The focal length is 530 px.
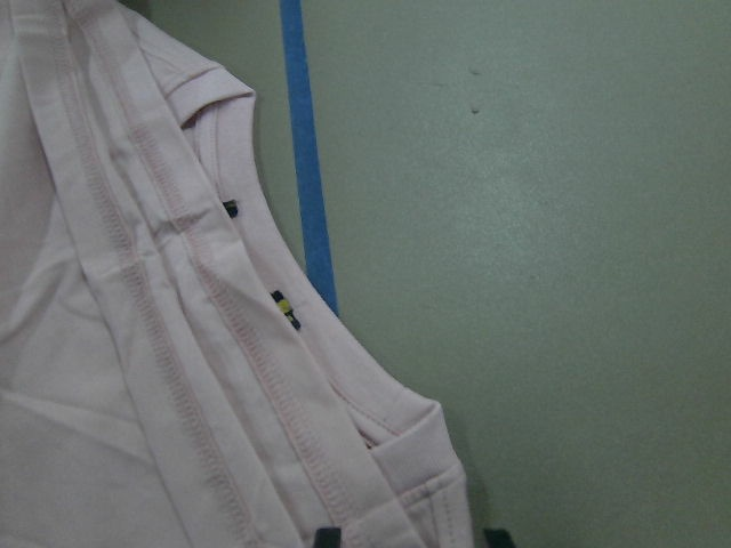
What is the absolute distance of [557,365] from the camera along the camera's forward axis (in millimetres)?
184

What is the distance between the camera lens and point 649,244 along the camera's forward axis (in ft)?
0.66

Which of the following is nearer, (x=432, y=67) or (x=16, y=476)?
(x=16, y=476)

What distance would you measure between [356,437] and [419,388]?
27 mm

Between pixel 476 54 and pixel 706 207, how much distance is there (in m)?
0.12

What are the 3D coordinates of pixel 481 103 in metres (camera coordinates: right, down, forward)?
(0.050, -0.073, 0.229)

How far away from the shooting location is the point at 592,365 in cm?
18.4

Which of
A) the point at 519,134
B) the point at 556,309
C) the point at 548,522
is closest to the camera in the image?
the point at 548,522

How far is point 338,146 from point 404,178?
0.104 feet

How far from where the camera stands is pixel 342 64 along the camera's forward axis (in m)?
0.24

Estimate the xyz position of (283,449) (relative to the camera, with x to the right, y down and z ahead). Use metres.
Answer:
(-0.028, 0.059, 0.176)

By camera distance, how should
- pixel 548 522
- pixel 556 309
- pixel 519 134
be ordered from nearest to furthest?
pixel 548 522, pixel 556 309, pixel 519 134

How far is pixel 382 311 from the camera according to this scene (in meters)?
0.19

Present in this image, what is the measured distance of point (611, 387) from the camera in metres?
0.18

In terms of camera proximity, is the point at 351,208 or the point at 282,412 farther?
the point at 351,208

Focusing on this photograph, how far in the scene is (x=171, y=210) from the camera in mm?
212

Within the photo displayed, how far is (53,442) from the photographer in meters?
0.18

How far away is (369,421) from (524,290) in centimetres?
7.4

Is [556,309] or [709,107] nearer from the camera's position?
[556,309]

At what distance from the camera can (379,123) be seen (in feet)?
0.74

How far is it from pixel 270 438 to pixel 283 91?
14.8 cm

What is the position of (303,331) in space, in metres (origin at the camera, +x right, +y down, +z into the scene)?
(-0.023, 0.022, 0.191)

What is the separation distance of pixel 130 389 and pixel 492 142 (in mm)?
170
